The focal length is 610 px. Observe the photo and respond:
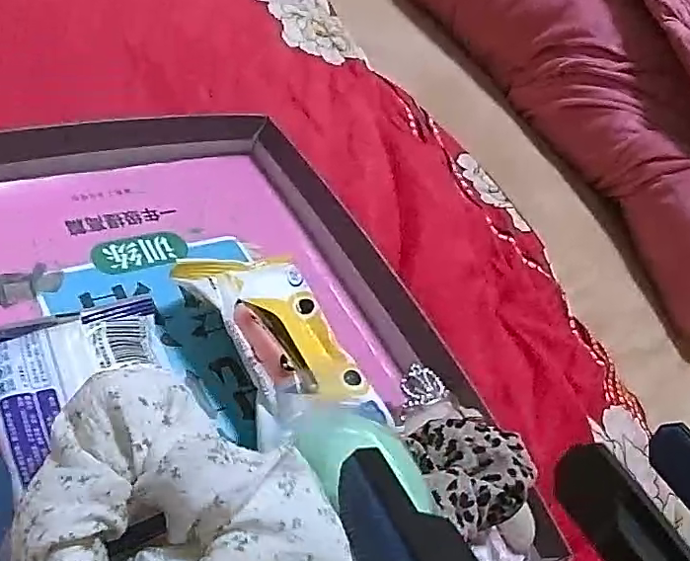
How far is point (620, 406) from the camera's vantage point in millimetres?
409

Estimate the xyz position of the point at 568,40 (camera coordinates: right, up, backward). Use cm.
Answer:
(25.7, 25.4, -59.7)

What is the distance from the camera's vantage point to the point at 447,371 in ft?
0.997

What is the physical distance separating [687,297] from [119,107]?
52.5 cm

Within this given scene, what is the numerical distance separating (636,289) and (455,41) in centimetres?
39.7

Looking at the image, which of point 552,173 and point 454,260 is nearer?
point 454,260

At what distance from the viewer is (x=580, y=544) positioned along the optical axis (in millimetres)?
309

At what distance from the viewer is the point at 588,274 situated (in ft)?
1.665

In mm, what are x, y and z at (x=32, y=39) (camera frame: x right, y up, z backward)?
(-207, 173, -356)

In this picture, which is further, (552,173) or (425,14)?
(425,14)

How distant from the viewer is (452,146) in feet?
1.662

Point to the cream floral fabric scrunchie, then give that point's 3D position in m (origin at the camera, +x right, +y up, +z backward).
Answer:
(175, 559), at (-0.040, -0.071, -0.138)

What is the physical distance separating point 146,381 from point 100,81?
10.85 inches

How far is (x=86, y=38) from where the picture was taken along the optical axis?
38.4cm

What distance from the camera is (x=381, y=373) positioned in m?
0.313

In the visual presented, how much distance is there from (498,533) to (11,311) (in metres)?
0.235

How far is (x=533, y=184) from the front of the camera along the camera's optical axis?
0.564 metres

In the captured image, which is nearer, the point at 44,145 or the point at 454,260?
the point at 44,145
